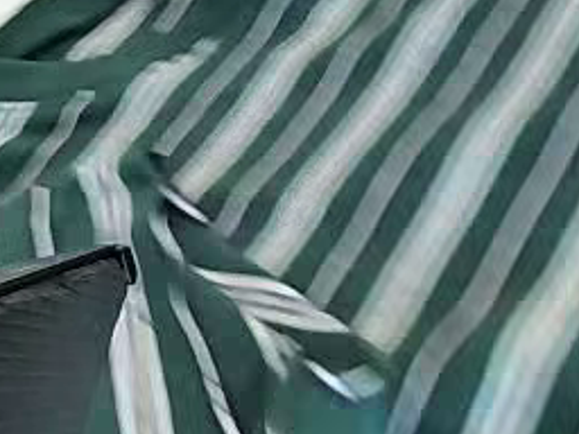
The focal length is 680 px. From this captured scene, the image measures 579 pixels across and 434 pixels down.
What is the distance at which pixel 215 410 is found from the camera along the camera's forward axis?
17.3cm

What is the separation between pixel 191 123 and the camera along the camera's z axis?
0.845 ft

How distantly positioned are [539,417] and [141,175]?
146 millimetres

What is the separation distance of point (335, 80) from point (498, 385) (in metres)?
0.131

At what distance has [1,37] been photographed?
0.311 meters

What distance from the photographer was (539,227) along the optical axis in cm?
19.0

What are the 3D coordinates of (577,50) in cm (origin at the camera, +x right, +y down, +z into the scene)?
(9.7, -5.6, 22.2)

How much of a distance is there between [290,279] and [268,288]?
0.021 m

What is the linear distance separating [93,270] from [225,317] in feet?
0.285

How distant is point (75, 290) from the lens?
0.092 m

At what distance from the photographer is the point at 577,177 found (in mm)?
195

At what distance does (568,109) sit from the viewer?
8.26 inches

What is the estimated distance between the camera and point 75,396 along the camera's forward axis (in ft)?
0.301

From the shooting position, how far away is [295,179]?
9.02 inches

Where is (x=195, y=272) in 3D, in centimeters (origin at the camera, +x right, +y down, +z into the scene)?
(-2.6, 1.6, 19.7)

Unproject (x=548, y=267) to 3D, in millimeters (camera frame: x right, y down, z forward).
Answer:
(71, 14, 181)

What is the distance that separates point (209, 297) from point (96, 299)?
92 mm
